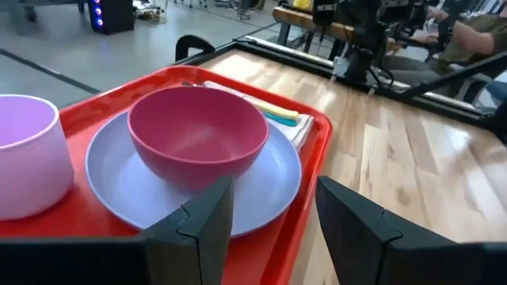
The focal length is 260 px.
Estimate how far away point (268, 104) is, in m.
0.48
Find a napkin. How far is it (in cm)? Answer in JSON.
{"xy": [296, 133], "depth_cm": 43.0}
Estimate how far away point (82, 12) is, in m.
3.40
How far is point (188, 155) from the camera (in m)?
0.32
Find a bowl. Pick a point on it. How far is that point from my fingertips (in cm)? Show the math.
Where the fingertips would meet: pixel (279, 189), depth ≈ 11.0 cm
Bowl: pixel (200, 131), depth ≈ 33.9 cm
Ahead = object depth - fingertip depth = 33.9 - 11.0 = 22.9 cm
Right of the fingertips ≈ -8.3 cm
Down from the fingertips ≈ -3.8 cm
Distance = √(ahead² + right² + down²) = √(22.9² + (-8.3)² + (-3.8)²) = 24.7 cm
